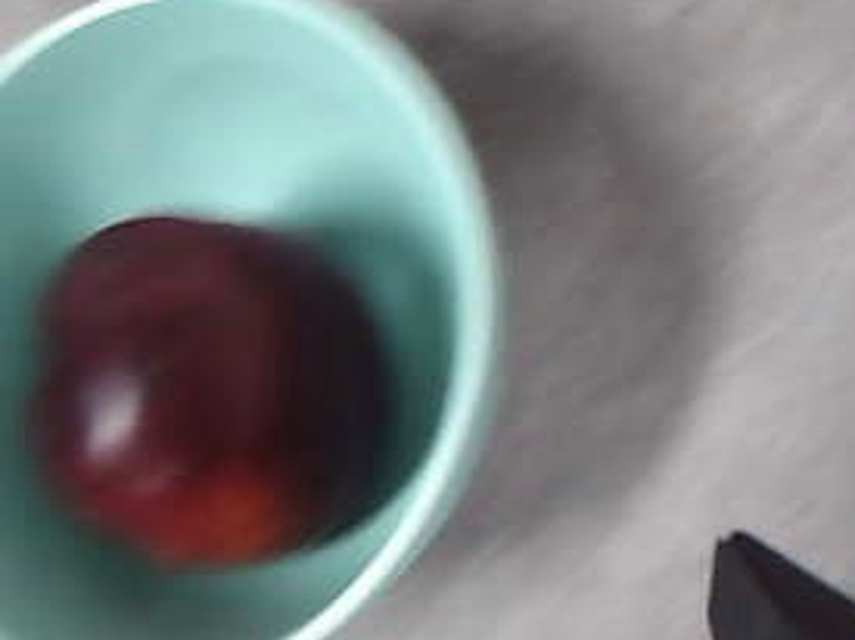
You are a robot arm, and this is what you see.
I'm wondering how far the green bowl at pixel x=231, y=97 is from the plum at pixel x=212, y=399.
2.7 inches or so.
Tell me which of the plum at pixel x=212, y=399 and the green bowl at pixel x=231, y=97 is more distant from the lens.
I'd go with the green bowl.
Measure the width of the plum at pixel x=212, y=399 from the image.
Probably around 2.4 inches.
